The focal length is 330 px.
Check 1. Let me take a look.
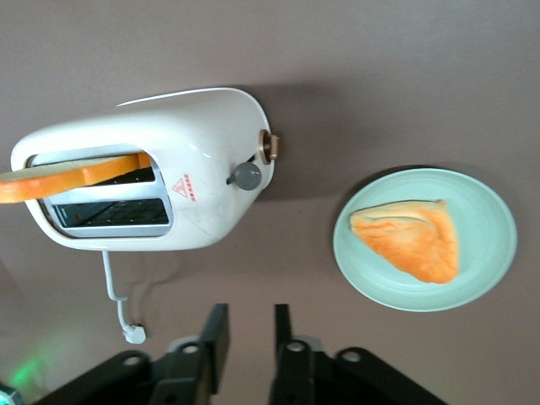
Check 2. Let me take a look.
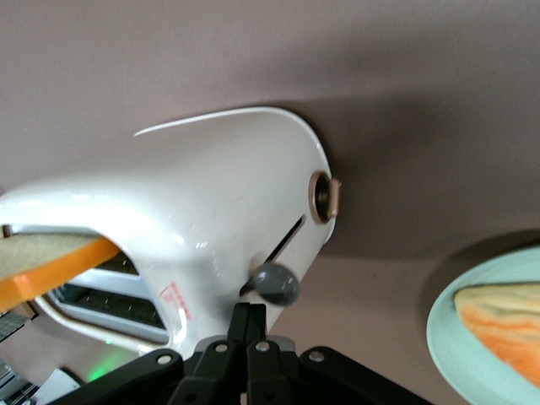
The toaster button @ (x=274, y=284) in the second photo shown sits 155 millimetres from the camera.
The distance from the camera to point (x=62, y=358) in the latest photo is 908 millimetres.
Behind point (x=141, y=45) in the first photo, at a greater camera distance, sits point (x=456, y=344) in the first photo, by 70 millimetres.
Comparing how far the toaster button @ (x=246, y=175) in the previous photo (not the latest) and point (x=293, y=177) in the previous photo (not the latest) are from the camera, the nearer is the toaster button @ (x=246, y=175) in the previous photo (not the latest).
